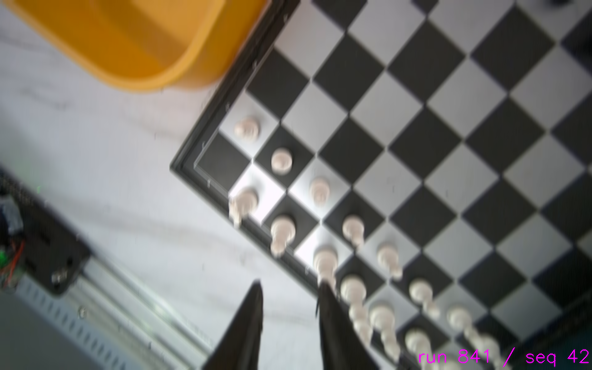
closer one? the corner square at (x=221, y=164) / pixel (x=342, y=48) pixel (x=342, y=48)
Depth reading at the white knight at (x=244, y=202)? 155 millimetres
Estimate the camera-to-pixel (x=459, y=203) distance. 150 millimetres
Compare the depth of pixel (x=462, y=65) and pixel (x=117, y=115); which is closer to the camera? pixel (x=462, y=65)
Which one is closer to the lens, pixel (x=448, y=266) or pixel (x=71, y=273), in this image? pixel (x=448, y=266)
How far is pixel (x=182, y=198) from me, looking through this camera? 201 millimetres
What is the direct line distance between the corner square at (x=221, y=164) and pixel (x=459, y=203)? 182 millimetres
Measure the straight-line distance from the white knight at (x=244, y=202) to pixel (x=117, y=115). 151 millimetres
